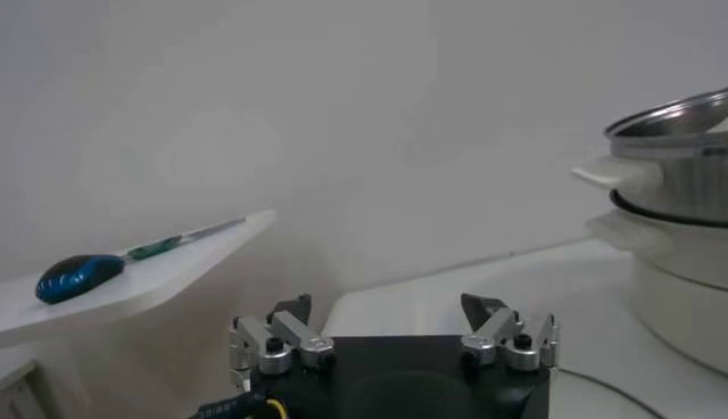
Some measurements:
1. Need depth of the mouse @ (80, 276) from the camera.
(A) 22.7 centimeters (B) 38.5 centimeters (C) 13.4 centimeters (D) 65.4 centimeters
B
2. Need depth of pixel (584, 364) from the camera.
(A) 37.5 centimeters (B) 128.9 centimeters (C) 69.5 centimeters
A
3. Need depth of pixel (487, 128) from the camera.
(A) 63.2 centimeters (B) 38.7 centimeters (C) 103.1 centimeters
A
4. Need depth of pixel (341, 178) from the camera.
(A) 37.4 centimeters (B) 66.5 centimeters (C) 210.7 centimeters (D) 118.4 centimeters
B
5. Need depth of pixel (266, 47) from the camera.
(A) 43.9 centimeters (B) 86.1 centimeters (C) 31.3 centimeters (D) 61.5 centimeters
D
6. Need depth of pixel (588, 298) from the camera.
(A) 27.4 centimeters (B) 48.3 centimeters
B
